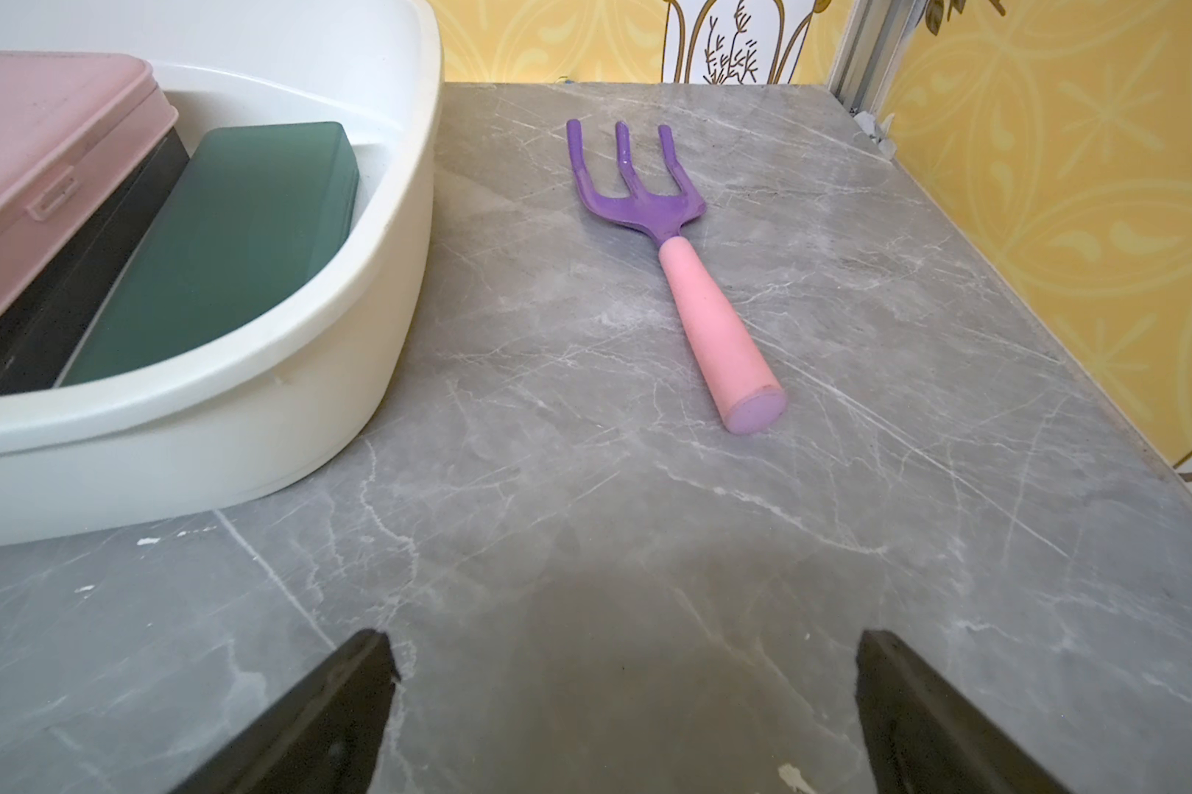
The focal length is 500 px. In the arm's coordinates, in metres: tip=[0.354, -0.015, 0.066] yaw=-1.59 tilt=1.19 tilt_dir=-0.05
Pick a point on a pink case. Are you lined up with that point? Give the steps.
Pink case: at (23, 133)
Going straight down, the gripper lands at: (598, 721)
Offset right in the image: about -0.235 m
Offset up in the image: about 0.171 m
Image right, in the arm's axes = (cos(yaw), sin(yaw)) = (cos(-1.59), sin(-1.59)) = (-0.019, -1.000)
Image up, in the arm's axes = (-sin(yaw), cos(yaw)) = (1.000, -0.019)
Move = offset right * image right + offset up * image up = -0.235 * (-0.019, -1.000) + 0.171 * (1.000, -0.019) = (0.175, 0.232) m
Target = tip + move = (0.354, -0.015) + (0.175, 0.232) = (0.529, 0.217) m
Length of the move = sqrt(0.175^2 + 0.232^2) = 0.291 m
Lined up (within 0.02 m)? 0.291 >= 0.02, so no
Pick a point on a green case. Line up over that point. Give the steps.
Green case: at (249, 228)
Going straight down, the gripper lands at: (598, 721)
Offset right in the image: about -0.158 m
Offset up in the image: about 0.162 m
Image right, in the arm's axes = (cos(yaw), sin(yaw)) = (cos(-1.59), sin(-1.59)) = (-0.019, -1.000)
Image up, in the arm's axes = (-sin(yaw), cos(yaw)) = (1.000, -0.019)
Move = offset right * image right + offset up * image up = -0.158 * (-0.019, -1.000) + 0.162 * (1.000, -0.019) = (0.165, 0.155) m
Target = tip + move = (0.354, -0.015) + (0.165, 0.155) = (0.519, 0.140) m
Length of the move = sqrt(0.165^2 + 0.155^2) = 0.226 m
Already lined up (within 0.02 m)? 0.226 >= 0.02, so no
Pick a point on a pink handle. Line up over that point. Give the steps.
Pink handle: at (745, 391)
Going straight down, the gripper lands at: (598, 721)
Offset right in the image: about 0.053 m
Offset up in the image: about 0.097 m
Image right, in the arm's axes = (cos(yaw), sin(yaw)) = (cos(-1.59), sin(-1.59)) = (-0.019, -1.000)
Image up, in the arm's axes = (-sin(yaw), cos(yaw)) = (1.000, -0.019)
Move = offset right * image right + offset up * image up = 0.053 * (-0.019, -1.000) + 0.097 * (1.000, -0.019) = (0.096, -0.055) m
Target = tip + move = (0.354, -0.015) + (0.096, -0.055) = (0.450, -0.070) m
Length of the move = sqrt(0.096^2 + (-0.055)^2) = 0.111 m
Already lined up (within 0.02 m)? 0.111 >= 0.02, so no
